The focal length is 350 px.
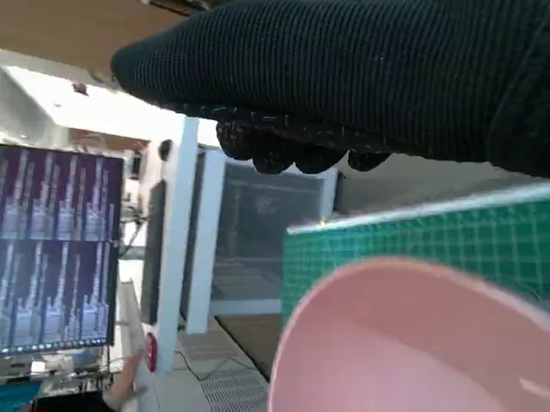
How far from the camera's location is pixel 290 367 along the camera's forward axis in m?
0.184

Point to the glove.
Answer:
(345, 77)

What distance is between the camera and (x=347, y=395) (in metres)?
0.184

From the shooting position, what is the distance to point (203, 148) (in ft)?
2.464

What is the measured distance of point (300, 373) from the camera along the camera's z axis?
0.185 m
